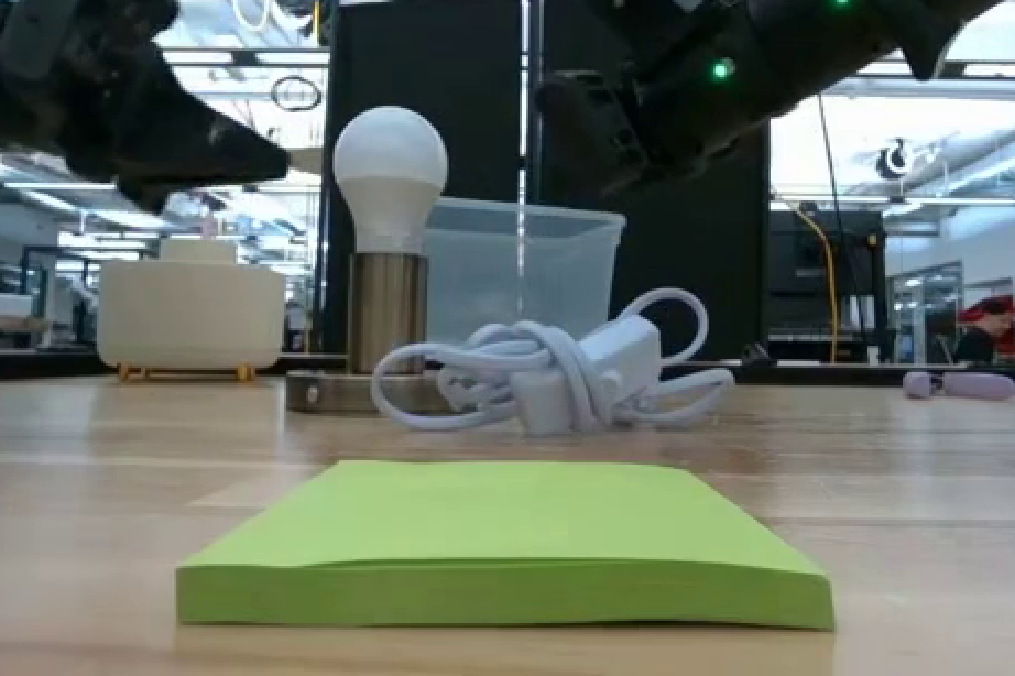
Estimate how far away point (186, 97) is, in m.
0.346
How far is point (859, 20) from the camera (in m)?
0.295
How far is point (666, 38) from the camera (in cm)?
34.0
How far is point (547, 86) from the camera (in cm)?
30.9
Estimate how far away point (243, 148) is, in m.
0.358
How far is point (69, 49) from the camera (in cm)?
27.1
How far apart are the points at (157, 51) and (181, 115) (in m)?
0.031
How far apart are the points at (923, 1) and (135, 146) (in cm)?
35.0
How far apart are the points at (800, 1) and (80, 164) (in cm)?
34.8
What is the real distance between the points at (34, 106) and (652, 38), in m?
0.260
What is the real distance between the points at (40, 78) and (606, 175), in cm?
22.0
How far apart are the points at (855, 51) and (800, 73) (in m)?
0.023
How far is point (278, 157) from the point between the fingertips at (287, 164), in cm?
1.0
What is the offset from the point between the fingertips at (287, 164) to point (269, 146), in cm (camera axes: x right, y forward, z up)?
-0.5, -1.2, 0.7
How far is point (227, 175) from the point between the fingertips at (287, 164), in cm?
3.1
